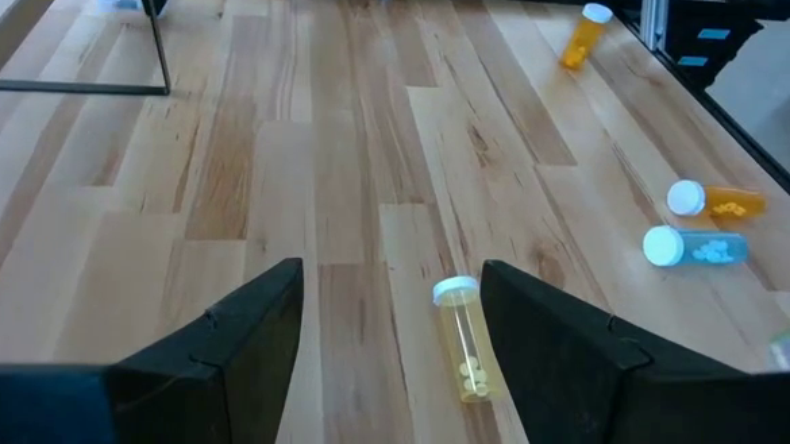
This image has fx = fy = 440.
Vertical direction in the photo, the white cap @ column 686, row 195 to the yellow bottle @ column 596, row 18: up.
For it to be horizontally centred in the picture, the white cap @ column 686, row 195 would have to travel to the left.
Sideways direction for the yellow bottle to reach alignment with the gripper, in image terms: left.
